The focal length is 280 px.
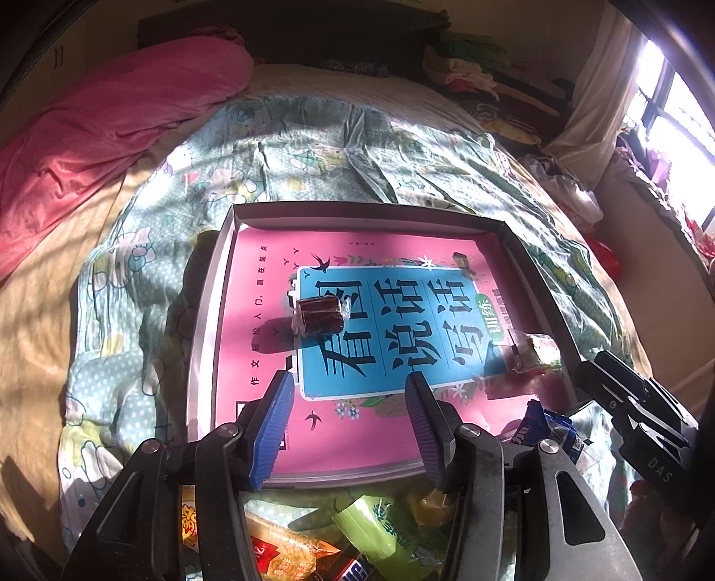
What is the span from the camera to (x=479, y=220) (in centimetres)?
27.8

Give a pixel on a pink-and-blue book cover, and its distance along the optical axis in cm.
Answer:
(401, 321), 21.5 cm

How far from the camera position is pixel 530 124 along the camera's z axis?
44.17 inches

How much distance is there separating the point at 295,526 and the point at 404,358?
0.456 feet

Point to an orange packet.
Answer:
[277, 554]

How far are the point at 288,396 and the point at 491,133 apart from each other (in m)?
1.659

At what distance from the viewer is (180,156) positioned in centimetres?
32.1

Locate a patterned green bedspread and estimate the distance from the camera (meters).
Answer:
[313, 147], 0.374 meters

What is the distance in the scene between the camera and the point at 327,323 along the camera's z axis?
0.187 meters

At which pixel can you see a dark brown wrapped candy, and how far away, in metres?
(317, 316), 0.186 metres

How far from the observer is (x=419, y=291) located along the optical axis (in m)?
0.236

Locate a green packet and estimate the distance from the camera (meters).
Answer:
(380, 528), 0.117 meters

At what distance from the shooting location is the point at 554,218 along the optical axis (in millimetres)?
417

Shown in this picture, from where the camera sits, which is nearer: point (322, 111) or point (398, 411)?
point (398, 411)

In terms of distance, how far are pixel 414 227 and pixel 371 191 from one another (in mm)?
84

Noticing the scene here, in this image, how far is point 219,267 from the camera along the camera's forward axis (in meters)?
0.201

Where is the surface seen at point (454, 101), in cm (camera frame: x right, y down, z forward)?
(55.6, -111.2, 111.7)

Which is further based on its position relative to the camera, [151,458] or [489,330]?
[489,330]

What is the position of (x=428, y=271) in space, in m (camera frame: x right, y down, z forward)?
(0.072, -0.033, 0.252)

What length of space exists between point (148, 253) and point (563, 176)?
1.649 meters

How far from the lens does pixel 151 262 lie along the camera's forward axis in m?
0.194

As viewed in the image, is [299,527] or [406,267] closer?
[299,527]
